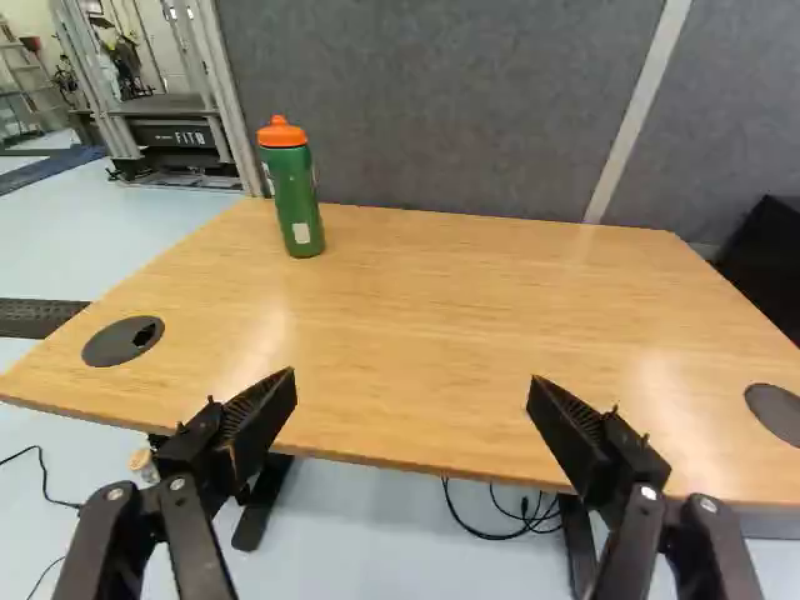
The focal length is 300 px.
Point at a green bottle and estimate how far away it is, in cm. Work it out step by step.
Position in the image: (284, 150)
Edge pixels: (270, 191), (314, 181)
Apparent size = √((314 - 270)² + (191 - 181)²) = 45 px
Actual size ≈ 7.2 cm
Distance from the camera = focal length · actual size / apparent size = 300 · 7.2 / 45 = 48.0 cm
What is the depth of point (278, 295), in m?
0.474
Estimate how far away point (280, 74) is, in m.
0.614
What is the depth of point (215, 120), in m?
2.361
